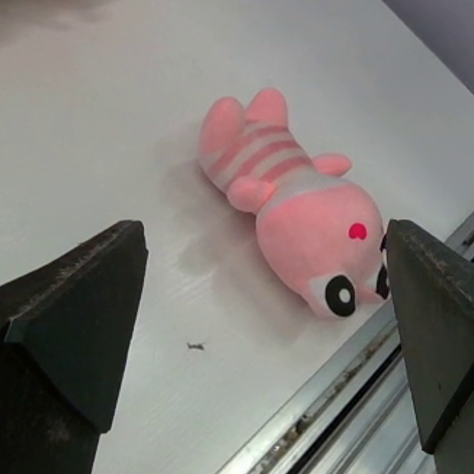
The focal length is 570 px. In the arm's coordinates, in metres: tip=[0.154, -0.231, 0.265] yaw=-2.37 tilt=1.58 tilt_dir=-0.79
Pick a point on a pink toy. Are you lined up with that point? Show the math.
Pink toy: pixel (320, 224)
Spot straight below the gripper: (90, 451)
Offset right in the picture: about 0.115 m
Offset up in the picture: about 0.142 m
Picture right, in the arm's axes = (cos(yaw), sin(yaw)) = (cos(-2.37), sin(-2.37)) = (-0.717, -0.697)
Picture up, in the arm's axes = (-sin(yaw), cos(yaw)) = (0.697, -0.717)
Move = offset right * picture right + offset up * picture up = 0.115 * (-0.717, -0.697) + 0.142 * (0.697, -0.717) = (0.017, -0.182) m
Target = tip + move = (0.154, -0.231) + (0.017, -0.182) = (0.171, -0.413) m
Length of the move = sqrt(0.017^2 + (-0.182)^2) = 0.183 m
Lined up (within 0.02 m)? 0.183 >= 0.02, so no
